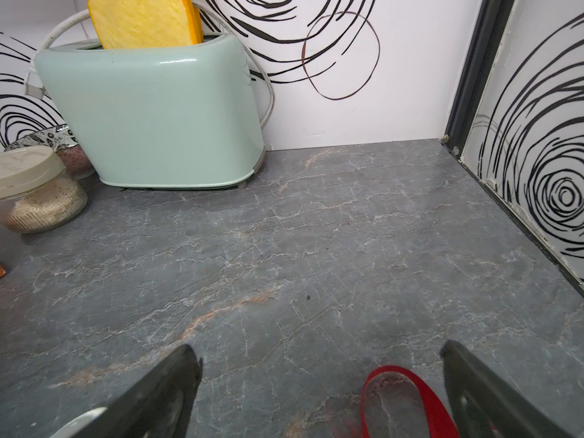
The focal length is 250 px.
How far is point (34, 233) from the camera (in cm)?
30.9
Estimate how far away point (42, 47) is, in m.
0.287
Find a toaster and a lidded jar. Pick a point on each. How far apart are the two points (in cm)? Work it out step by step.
Toaster: at (159, 110), depth ≈ 27.9 cm
Lidded jar: at (22, 189), depth ≈ 27.6 cm
Offset across the image ≈ 16.9 cm
Depth offset = 27.9 - 27.6 = 0.3 cm
Total distance = √(offset across the image² + depth offset²) = √(16.9² + 0.3²) = 16.9 cm
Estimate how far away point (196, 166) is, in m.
0.321
